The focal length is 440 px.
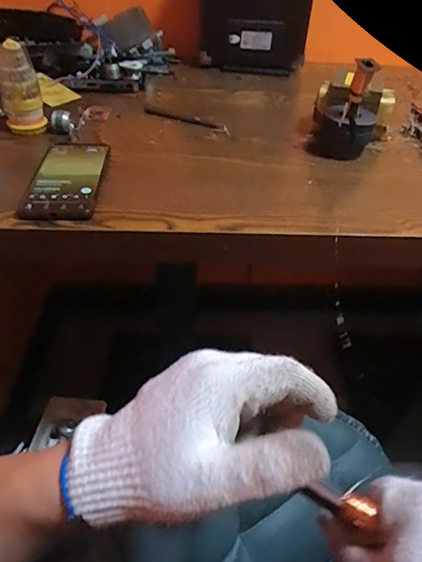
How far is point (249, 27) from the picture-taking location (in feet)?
2.551

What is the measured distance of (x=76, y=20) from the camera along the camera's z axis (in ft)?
2.406

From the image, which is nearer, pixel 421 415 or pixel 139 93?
pixel 139 93

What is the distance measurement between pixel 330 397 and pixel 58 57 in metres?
0.695

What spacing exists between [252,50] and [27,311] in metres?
0.641

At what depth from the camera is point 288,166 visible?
0.555m

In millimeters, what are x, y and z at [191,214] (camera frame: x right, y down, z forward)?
(-20, -68, 452)

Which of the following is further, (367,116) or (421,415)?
(421,415)

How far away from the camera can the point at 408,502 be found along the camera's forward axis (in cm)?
23.7

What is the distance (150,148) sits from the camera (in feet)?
1.806

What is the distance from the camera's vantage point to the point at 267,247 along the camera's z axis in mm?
1181

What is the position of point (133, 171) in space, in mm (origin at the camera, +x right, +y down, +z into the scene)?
(-89, -126, 505)

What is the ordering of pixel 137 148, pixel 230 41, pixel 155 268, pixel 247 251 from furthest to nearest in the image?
pixel 247 251 > pixel 155 268 > pixel 230 41 > pixel 137 148

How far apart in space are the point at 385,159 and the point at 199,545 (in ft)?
1.639

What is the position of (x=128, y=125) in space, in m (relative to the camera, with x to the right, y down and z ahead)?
(-0.112, -0.211, 0.599)

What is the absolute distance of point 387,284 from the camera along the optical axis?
1243mm

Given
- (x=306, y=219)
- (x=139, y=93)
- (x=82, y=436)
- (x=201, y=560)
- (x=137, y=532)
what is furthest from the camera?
(x=139, y=93)

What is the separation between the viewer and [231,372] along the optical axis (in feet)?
0.808

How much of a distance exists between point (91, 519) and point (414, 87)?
33.80 inches

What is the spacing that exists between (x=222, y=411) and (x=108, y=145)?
0.396m

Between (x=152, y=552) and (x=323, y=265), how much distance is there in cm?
103.1

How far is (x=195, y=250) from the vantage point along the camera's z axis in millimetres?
1041

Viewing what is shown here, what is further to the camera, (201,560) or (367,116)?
(367,116)
